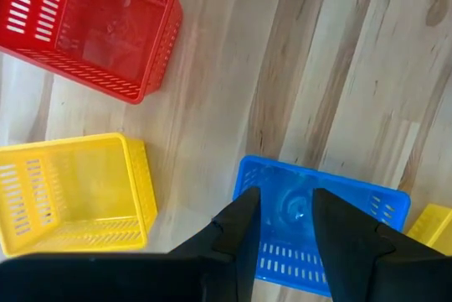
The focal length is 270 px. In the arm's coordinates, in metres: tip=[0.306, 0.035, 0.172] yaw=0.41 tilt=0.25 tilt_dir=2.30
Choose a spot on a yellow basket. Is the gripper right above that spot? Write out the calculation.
Yellow basket: at (77, 206)
Spot straight below the gripper: (290, 151)
Error right in the image ≈ -0.255 m
Error up in the image ≈ -0.067 m
Image right, in the arm's axes = (cos(yaw), sin(yaw)) = (cos(0.41), sin(0.41)) = (0.917, 0.399)
Image up, in the arm's axes = (-sin(yaw), cos(yaw)) = (-0.399, 0.917)
Move = error right × image right + error up × image up = -0.255 × (0.917, 0.399) + (-0.067) × (-0.399, 0.917) = (-0.207, -0.163) m
New position = tip + move = (0.306, 0.035) + (-0.207, -0.163) = (0.099, -0.128) m
Length of the move = √((-0.207)² + (-0.163)²) = 0.263 m
Lined up (within 0.02 m)? 0.263 ≥ 0.02, so no
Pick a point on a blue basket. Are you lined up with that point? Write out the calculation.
Blue basket: at (290, 263)
Spot straight below the gripper: (290, 151)
Error right in the image ≈ -0.001 m
Error up in the image ≈ -0.120 m
Image right, in the arm's axes = (cos(yaw), sin(yaw)) = (cos(0.41), sin(0.41)) = (0.917, 0.399)
Image up, in the arm's axes = (-sin(yaw), cos(yaw)) = (-0.399, 0.917)
Move = error right × image right + error up × image up = -0.001 × (0.917, 0.399) + (-0.120) × (-0.399, 0.917) = (0.047, -0.110) m
New position = tip + move = (0.306, 0.035) + (0.047, -0.110) = (0.353, -0.075) m
Length of the move = √(0.047² + (-0.110)²) = 0.120 m
Lined up (within 0.02 m)? 0.120 ≥ 0.02, so no
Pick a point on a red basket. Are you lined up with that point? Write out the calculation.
Red basket: at (101, 41)
Spot straight below the gripper: (290, 151)
Error right in the image ≈ -0.202 m
Error up in the image ≈ 0.119 m
Image right, in the arm's axes = (cos(yaw), sin(yaw)) = (cos(0.41), sin(0.41)) = (0.917, 0.399)
Image up, in the arm's axes = (-sin(yaw), cos(yaw)) = (-0.399, 0.917)
Move = error right × image right + error up × image up = -0.202 × (0.917, 0.399) + 0.119 × (-0.399, 0.917) = (-0.233, 0.029) m
New position = tip + move = (0.306, 0.035) + (-0.233, 0.029) = (0.073, 0.064) m
Length of the move = √((-0.233)² + 0.029²) = 0.235 m
Lined up (within 0.02 m)? 0.235 ≥ 0.02, so no
